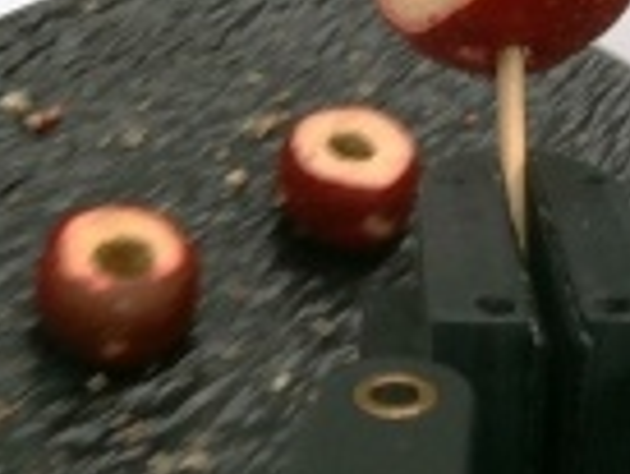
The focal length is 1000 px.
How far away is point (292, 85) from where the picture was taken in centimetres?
24.6

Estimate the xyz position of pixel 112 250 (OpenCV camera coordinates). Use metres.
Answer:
(-0.036, 0.002, 0.187)

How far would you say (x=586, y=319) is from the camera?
0.073 meters

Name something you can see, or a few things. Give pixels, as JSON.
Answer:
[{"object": "wooden skewer", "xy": [508, 121]}]

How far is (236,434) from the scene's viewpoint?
183 mm

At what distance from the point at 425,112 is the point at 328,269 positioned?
5.6cm

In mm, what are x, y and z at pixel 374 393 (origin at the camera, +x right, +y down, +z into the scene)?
(4, 11, 72)

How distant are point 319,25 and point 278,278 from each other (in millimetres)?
79

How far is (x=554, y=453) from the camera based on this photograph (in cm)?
8.1

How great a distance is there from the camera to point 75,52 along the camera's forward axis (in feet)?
0.767

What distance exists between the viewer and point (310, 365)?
7.69 inches

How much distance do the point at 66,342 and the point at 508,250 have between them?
11.7 cm

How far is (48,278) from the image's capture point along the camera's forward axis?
181mm

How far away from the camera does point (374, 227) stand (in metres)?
0.208

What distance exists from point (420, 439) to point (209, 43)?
193 mm
